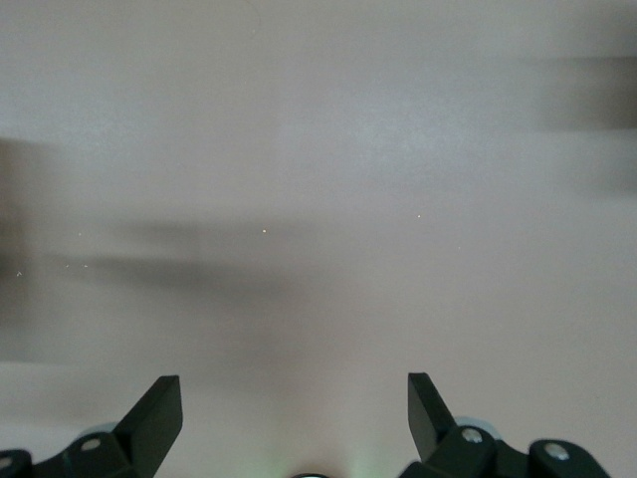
Q: Between point [147, 96] and point [379, 434], how much farther out is the latter in inches?
A: 3.6 in
Q: What distance separates point [301, 291] from the camera in inches?
A: 25.1 in
Q: What is the depth value of point [128, 39] in inches?
A: 22.7 in
Q: From the camera, how far is point [422, 323] in inches?
A: 25.1 in
Q: What's the depth of point [465, 201] in this frame in inches?
A: 23.4 in
Q: Could you work out the distance between point [128, 39] and point [464, 235] in inches?
A: 23.4 in
